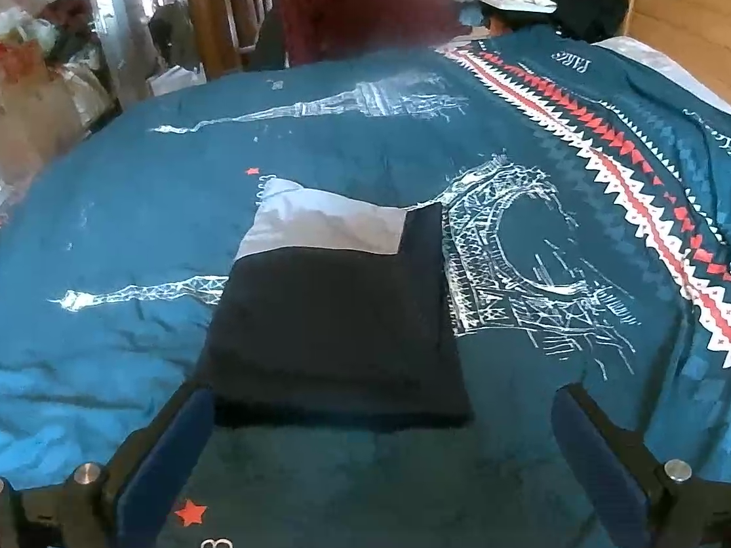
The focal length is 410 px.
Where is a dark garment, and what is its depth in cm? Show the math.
Location: (316, 335)
Edges: (204, 348), (449, 313)
Size in pixels = sqrt((449 - 204)^2 + (348 - 313)^2) = 247 px
Physical size ≈ 25.7 cm
Distance = focal length * physical size / size in pixels = 410 * 25.7 / 247 = 42.7 cm
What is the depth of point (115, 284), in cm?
51.5
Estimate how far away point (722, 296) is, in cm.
36.6
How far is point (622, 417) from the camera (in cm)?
30.6
